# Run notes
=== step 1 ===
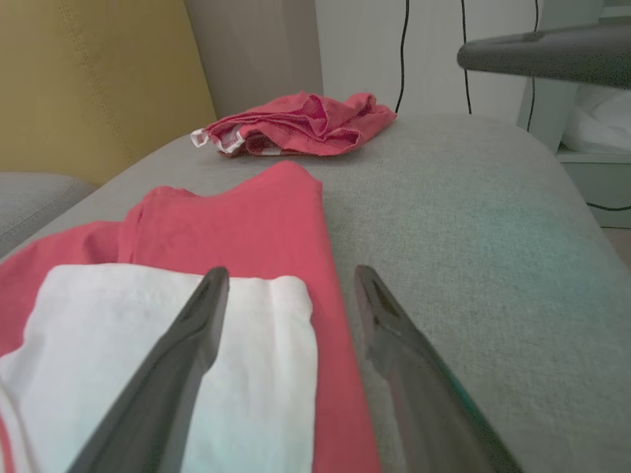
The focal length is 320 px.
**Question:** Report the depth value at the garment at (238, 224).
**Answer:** around 6.7 in

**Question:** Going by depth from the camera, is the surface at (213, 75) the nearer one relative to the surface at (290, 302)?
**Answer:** no

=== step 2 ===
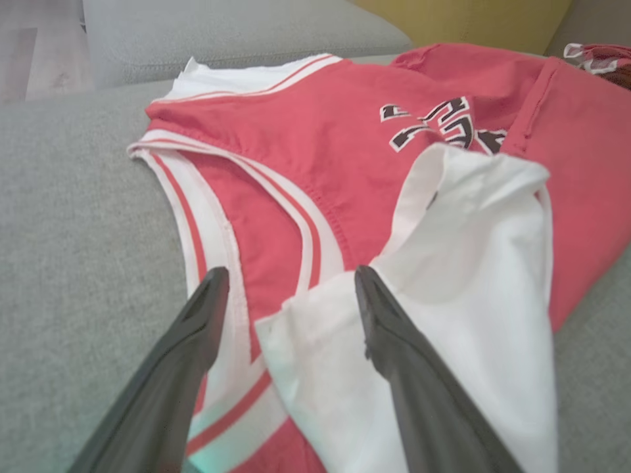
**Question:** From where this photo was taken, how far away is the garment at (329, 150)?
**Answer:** around 7.0 in

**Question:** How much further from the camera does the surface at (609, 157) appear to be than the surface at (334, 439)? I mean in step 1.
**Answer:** around 24.2 in

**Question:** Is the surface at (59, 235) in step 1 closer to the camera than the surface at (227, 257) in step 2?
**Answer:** no

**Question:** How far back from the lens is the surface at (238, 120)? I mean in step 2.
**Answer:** around 7.5 in

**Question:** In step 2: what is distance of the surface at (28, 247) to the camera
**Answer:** around 4.8 in

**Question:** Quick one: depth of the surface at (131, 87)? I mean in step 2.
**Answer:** around 9.5 in

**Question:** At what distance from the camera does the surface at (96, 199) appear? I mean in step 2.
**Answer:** around 5.7 in

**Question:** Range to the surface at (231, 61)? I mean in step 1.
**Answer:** around 26.4 in

